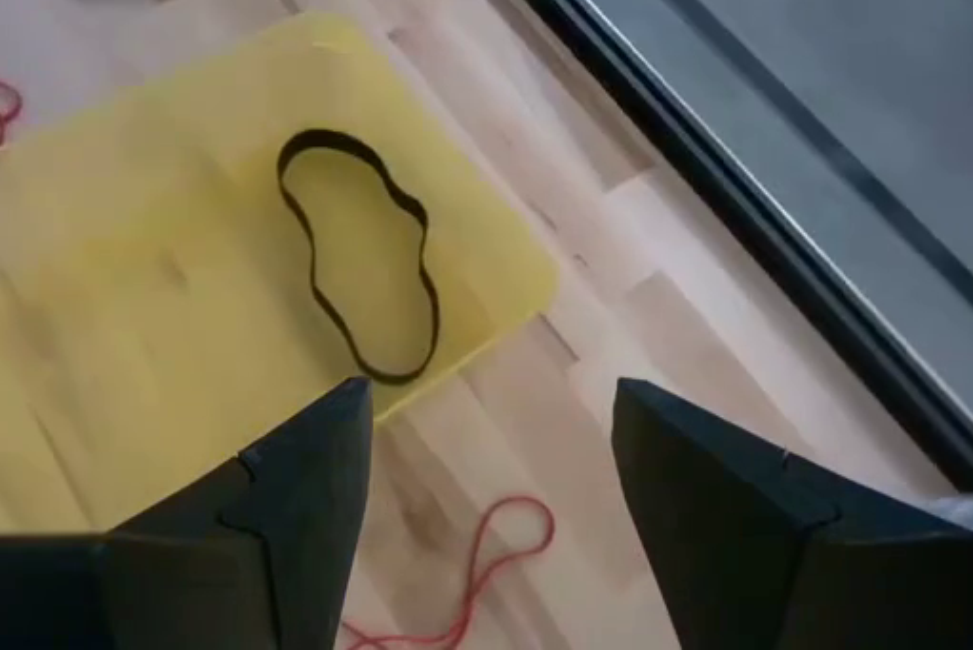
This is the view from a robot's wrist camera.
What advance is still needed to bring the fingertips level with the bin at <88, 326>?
17.9 centimeters
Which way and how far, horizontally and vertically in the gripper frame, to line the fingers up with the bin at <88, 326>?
left: 18.4 centimeters and down: 5.8 centimeters
